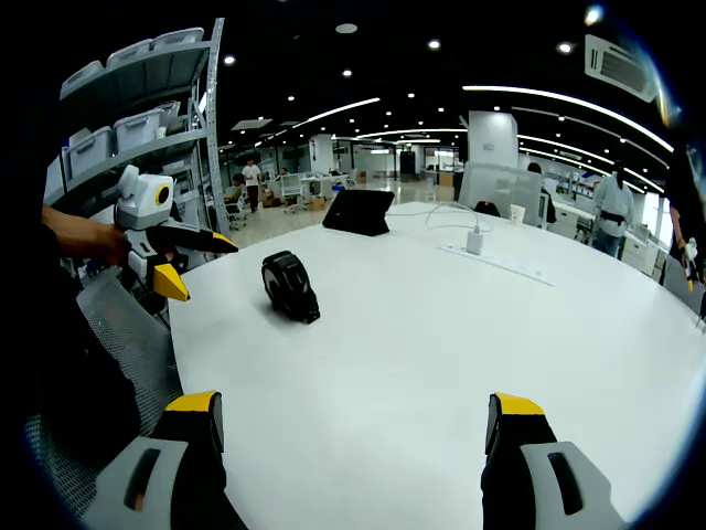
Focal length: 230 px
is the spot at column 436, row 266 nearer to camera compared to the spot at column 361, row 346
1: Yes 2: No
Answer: 2
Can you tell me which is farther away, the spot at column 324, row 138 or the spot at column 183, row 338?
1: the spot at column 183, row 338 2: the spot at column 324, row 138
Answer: 2
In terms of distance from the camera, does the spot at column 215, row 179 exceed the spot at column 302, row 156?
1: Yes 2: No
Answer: 2
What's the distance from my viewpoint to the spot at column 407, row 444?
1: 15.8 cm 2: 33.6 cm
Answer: 1
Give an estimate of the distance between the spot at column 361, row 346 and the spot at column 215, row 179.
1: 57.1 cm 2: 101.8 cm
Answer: 2
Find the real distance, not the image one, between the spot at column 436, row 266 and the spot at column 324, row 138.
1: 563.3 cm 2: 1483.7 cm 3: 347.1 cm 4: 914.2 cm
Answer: 1
